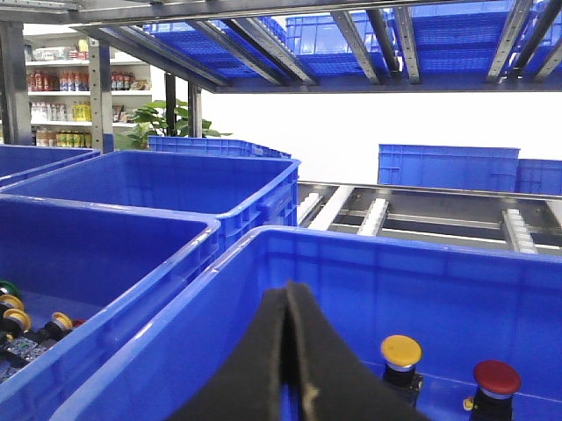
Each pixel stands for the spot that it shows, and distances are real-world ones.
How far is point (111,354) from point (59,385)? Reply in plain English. Between point (111,354) and point (59,385), the distance is 5.2 centimeters.
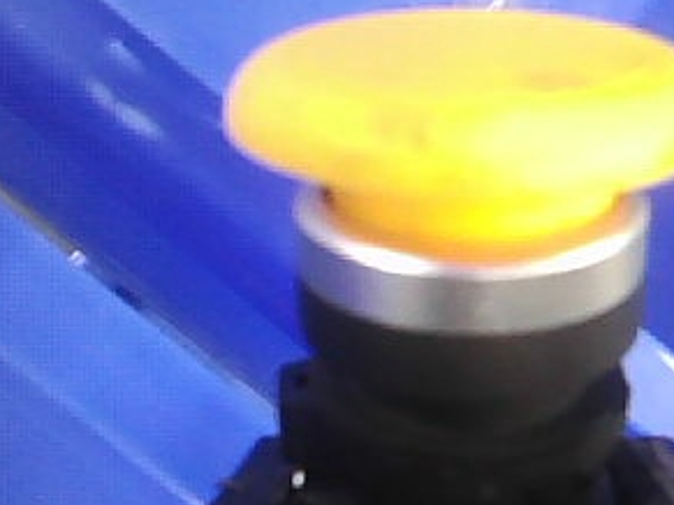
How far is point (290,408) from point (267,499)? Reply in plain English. Between point (290,408) and point (267,499), the distance is 0.9 centimeters.
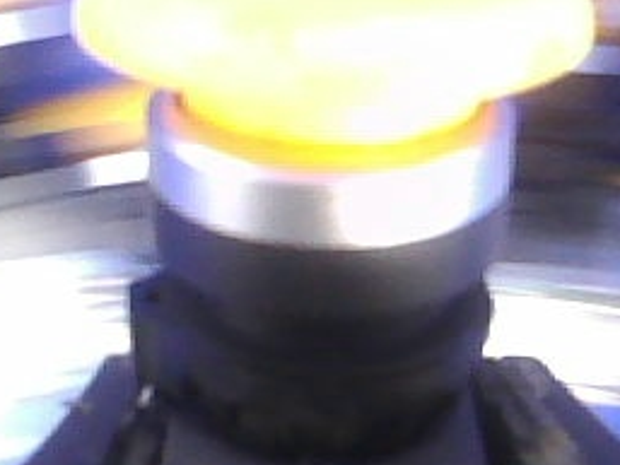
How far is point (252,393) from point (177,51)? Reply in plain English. Between point (252,393) and point (177,51), the distance is 3.0 centimeters.
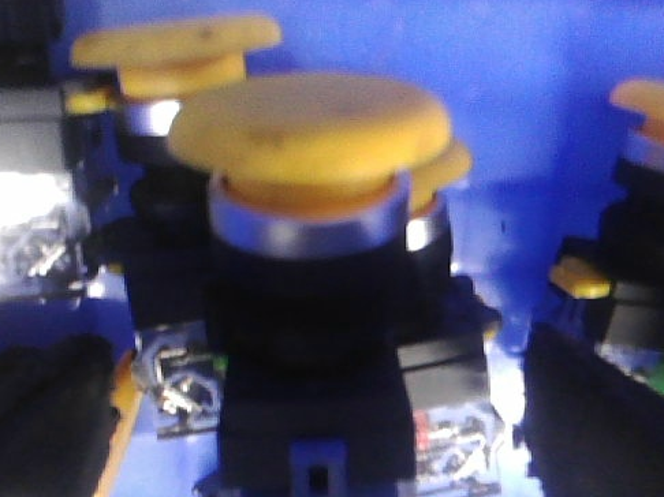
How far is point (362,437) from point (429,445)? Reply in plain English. Between point (362,437) and point (429,445), the distance is 5.6 centimeters.
